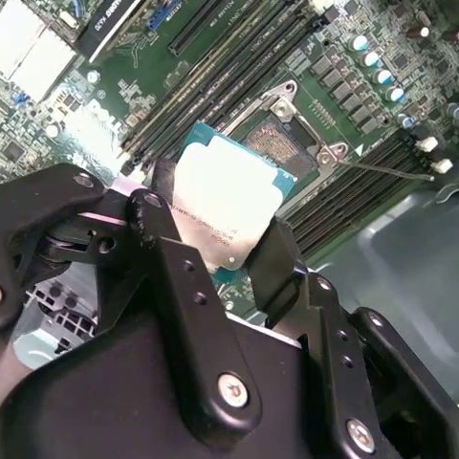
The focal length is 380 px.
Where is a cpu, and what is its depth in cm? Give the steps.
Position in the image: (228, 206)
Edges: (174, 175), (265, 230)
Size in the image = sqrt((265 - 174)^2 + (230 - 175)^2) = 106 px
Physical size: about 4.1 cm
Distance = focal length * physical size / size in the image = 380 * 4.1 / 106 = 14.7 cm
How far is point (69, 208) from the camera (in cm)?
9.4
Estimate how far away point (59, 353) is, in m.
0.24
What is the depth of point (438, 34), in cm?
22.7
